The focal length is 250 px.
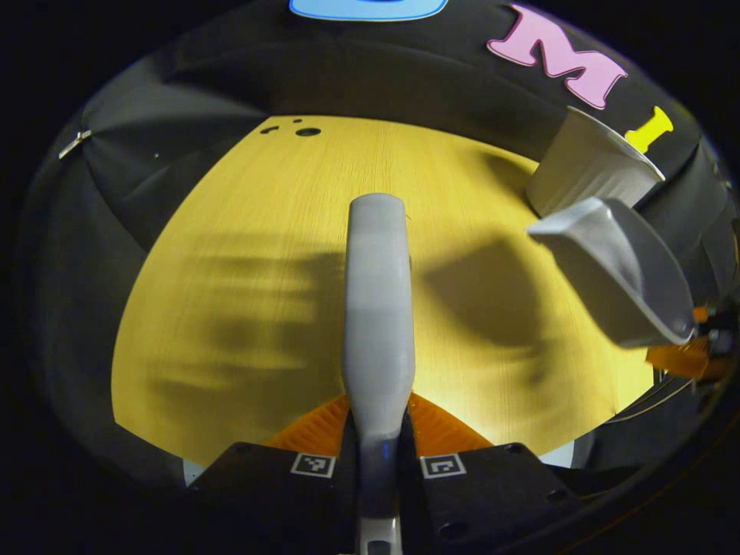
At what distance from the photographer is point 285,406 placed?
180 mm

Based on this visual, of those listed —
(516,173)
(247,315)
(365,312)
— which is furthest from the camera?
(516,173)

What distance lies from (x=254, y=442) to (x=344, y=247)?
0.25m

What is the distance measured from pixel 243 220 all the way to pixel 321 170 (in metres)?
0.16

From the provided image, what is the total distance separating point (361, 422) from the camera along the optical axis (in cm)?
9.4

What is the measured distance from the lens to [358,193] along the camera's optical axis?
0.34m

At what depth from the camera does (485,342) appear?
0.780 feet

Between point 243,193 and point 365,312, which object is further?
point 243,193

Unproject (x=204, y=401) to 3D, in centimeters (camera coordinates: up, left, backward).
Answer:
(-13.2, 15.9, -16.7)

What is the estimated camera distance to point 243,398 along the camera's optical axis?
17.7cm

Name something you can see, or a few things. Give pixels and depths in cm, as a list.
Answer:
- broom [378,307]: 11.4 cm
- yellow wood-grain tabletop [258,231]: 28.2 cm

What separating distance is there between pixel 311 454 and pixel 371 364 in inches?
2.07

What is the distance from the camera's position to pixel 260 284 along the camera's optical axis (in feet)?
0.80

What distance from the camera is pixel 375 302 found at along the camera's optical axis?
11.5cm

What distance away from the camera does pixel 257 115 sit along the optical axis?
0.48 m

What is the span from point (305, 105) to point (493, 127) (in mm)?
506

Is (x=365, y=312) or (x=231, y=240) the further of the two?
(x=231, y=240)

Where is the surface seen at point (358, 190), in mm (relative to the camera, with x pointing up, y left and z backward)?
(146, 18, -342)
